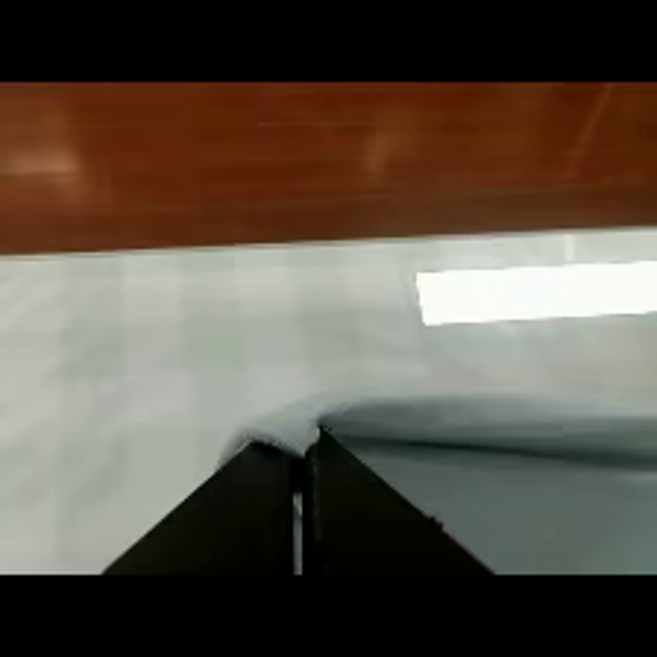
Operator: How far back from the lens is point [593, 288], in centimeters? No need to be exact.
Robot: Approximately 50 centimeters
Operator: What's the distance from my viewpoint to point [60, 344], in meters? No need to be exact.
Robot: Approximately 0.44 meters
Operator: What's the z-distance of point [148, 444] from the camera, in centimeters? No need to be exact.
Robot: Approximately 41 centimeters
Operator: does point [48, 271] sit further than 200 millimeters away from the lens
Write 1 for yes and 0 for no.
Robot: 1
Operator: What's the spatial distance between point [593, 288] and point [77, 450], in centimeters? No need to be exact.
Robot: Approximately 36 centimeters
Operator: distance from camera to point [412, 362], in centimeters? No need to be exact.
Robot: Approximately 45 centimeters
